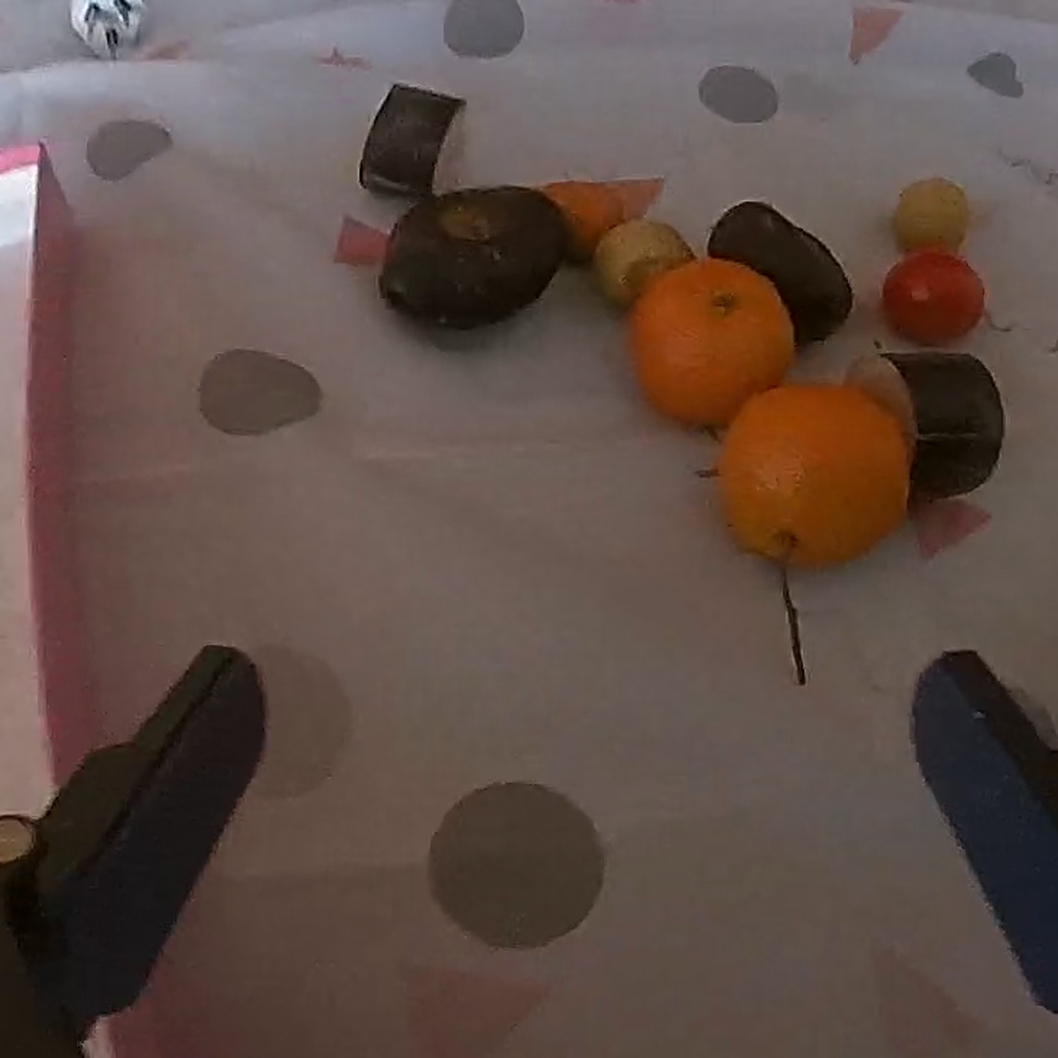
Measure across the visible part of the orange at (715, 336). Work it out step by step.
Physical span ≈ 3.8 cm
Endpoints: (637, 376), (784, 303)
Apparent span = √((784 − 637)² + (376 − 303)²) = 164 px
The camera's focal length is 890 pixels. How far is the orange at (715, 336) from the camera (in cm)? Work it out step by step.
Distance = focal length × physical span / apparent span = 890 × 3.8 / 164 = 20.6 cm
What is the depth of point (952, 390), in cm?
18.9
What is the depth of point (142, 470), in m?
0.184
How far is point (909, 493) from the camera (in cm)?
19.3
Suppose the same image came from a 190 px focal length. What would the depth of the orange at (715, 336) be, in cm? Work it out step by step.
Distance = focal length × physical span / apparent span = 190 × 3.8 / 164 = 4.4 cm
